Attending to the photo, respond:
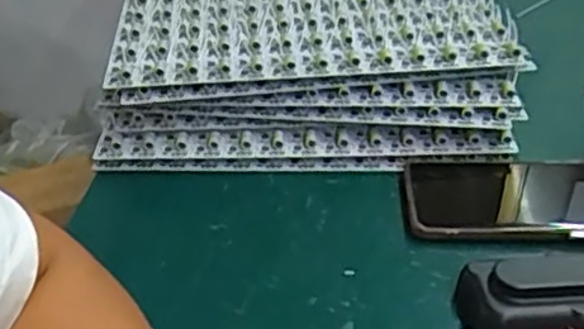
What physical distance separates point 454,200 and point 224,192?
0.614 ft

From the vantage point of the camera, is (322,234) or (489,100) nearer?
(322,234)

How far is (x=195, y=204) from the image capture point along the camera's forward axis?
1.667 feet

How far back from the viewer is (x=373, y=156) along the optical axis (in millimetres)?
542

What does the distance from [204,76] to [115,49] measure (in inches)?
3.39

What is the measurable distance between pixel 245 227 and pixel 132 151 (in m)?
0.113

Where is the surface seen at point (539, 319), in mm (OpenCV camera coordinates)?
(126, 79, 396)

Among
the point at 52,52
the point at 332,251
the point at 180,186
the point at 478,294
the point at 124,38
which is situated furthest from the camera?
the point at 52,52

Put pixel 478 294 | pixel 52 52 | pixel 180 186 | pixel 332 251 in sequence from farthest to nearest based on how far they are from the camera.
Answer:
pixel 52 52 > pixel 180 186 > pixel 332 251 > pixel 478 294

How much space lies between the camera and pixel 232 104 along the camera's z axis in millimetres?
545

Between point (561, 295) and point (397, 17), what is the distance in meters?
0.289

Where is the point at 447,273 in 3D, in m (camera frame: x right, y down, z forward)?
(0.090, 0.063, 0.446)

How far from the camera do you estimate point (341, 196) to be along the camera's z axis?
1.702 ft

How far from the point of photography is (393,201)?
0.517m

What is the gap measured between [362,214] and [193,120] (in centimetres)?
14.4

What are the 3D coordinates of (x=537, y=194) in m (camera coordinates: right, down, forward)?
(0.180, 0.022, 0.572)

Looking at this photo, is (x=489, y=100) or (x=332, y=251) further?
(x=489, y=100)

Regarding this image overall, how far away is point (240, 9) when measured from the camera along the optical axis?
635 millimetres

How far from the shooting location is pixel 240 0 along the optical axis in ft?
2.133

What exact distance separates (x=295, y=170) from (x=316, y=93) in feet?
0.186

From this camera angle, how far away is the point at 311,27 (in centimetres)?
59.7

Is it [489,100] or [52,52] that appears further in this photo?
[52,52]

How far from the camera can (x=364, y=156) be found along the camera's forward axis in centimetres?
54.2
